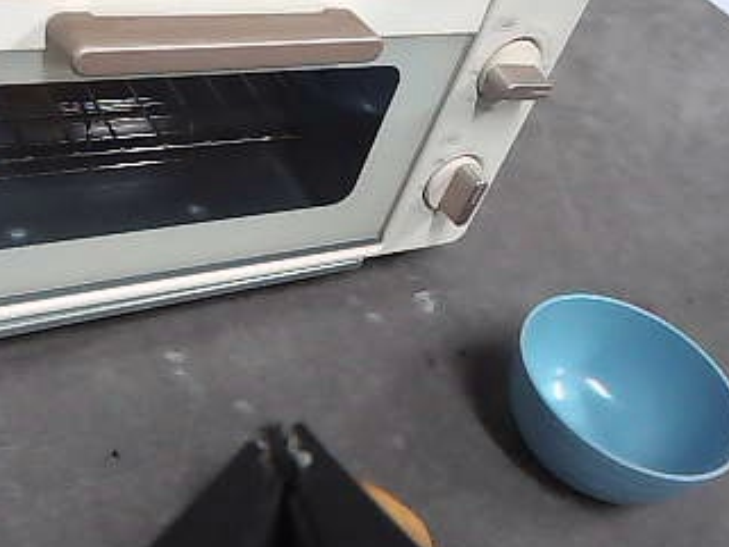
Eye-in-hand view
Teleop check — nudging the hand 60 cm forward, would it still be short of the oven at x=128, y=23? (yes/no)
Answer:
No.
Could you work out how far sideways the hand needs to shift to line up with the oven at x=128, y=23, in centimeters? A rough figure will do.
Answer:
Left: 6 cm.
